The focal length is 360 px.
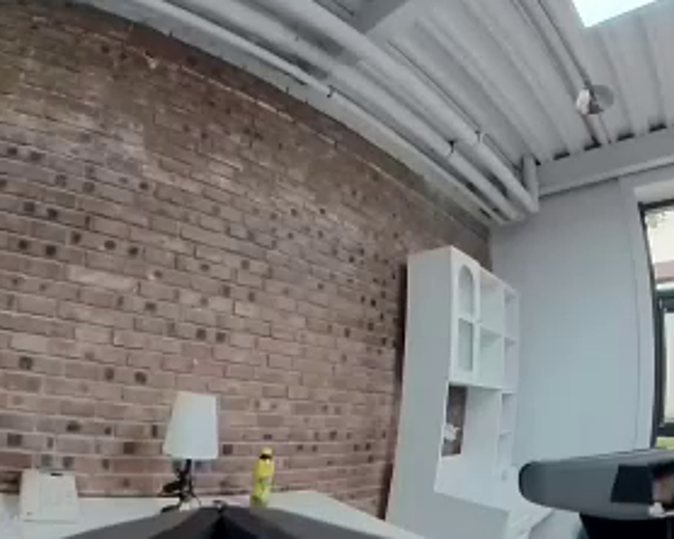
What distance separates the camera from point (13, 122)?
862 millimetres

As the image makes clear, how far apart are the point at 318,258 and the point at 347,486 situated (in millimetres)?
1103

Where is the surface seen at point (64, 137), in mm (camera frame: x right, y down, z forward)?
(-858, -482, 981)

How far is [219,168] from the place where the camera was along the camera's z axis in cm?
141.2

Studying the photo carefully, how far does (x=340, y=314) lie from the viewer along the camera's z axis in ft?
5.746

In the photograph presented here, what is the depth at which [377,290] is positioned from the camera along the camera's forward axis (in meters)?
1.992

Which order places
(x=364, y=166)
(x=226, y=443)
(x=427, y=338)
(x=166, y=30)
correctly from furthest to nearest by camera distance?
1. (x=364, y=166)
2. (x=427, y=338)
3. (x=166, y=30)
4. (x=226, y=443)

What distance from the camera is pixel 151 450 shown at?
985 millimetres

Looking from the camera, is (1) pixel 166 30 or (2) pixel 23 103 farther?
(1) pixel 166 30

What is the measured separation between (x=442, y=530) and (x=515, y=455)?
1.283 meters

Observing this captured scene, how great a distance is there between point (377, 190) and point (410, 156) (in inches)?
17.38

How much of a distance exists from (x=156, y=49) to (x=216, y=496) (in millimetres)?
1801

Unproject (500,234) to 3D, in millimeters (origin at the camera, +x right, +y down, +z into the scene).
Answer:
(1419, -321, 3278)

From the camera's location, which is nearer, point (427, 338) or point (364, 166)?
point (427, 338)

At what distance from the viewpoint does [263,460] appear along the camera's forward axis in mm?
1109

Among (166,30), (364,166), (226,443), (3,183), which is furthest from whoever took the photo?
(364,166)

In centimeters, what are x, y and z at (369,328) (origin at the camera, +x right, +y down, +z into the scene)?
(17.1, 29.8, 189.7)

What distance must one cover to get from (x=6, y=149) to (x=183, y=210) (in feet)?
2.095

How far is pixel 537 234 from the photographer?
305.7 centimetres

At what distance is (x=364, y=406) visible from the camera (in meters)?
1.778

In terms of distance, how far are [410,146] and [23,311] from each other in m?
2.134

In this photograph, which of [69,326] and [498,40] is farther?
[498,40]

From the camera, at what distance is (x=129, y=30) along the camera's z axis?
124.7 centimetres
